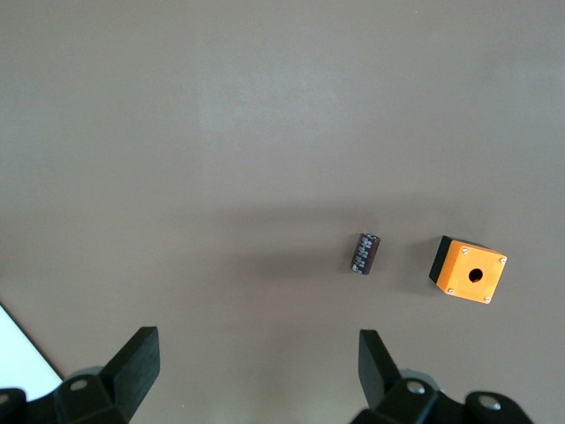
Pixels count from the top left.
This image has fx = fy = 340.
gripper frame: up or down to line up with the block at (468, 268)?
down
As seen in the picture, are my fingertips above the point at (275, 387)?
yes
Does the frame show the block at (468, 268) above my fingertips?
yes
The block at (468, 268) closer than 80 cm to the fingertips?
yes
